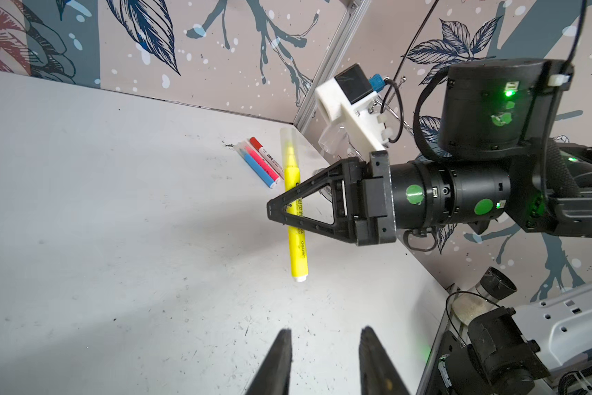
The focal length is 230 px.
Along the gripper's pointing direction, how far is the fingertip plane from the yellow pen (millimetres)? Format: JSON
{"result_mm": 153}
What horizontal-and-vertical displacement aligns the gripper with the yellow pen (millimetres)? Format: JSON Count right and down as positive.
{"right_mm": -28, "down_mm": -16}
